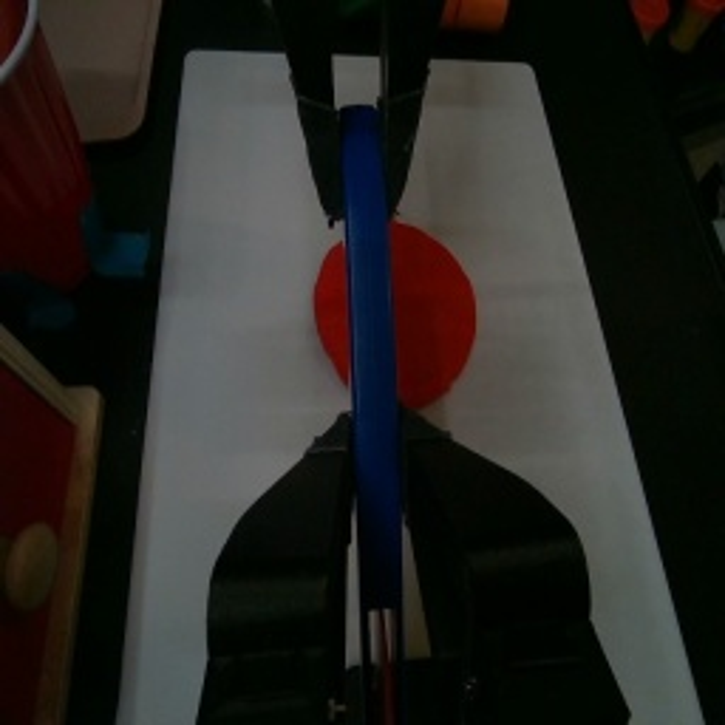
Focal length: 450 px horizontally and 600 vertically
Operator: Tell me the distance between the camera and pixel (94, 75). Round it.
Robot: ~12 inches
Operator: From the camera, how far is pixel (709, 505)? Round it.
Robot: ~10 inches
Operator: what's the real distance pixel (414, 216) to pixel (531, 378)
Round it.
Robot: ~4 inches
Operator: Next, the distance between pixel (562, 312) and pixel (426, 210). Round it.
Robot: ~4 inches
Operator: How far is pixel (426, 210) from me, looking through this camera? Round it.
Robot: ~11 inches
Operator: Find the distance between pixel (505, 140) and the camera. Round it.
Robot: ~12 inches
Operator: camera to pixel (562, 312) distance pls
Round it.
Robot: ~11 inches
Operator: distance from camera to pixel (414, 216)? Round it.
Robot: ~11 inches
